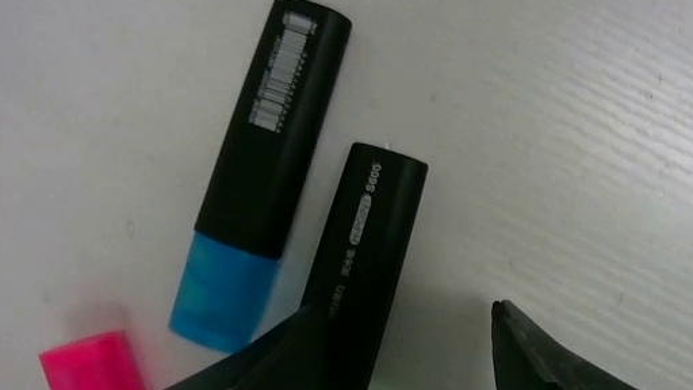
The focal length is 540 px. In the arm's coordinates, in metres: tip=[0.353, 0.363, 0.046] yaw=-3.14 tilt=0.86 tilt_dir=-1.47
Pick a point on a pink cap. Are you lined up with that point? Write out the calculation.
Pink cap: at (92, 375)
Spot straight below the gripper: (416, 307)
Error right in the image: about -0.099 m
Error up in the image: about -0.020 m
Image right, in the arm's axes = (cos(yaw), sin(yaw)) = (cos(-3.14), sin(-3.14)) = (-1.000, -0.002)
Image up, in the arm's axes = (-sin(yaw), cos(yaw)) = (0.002, -1.000)
Move = error right * image right + error up * image up = -0.099 * (-1.000, -0.002) + (-0.020) * (0.002, -1.000) = (0.099, 0.020) m
Goal = tip + move = (0.353, 0.363) + (0.099, 0.020) = (0.452, 0.383) m
Length of the move = sqrt(0.099^2 + 0.020^2) = 0.101 m
Lined up (within 0.02 m)? 0.101 >= 0.02, so no
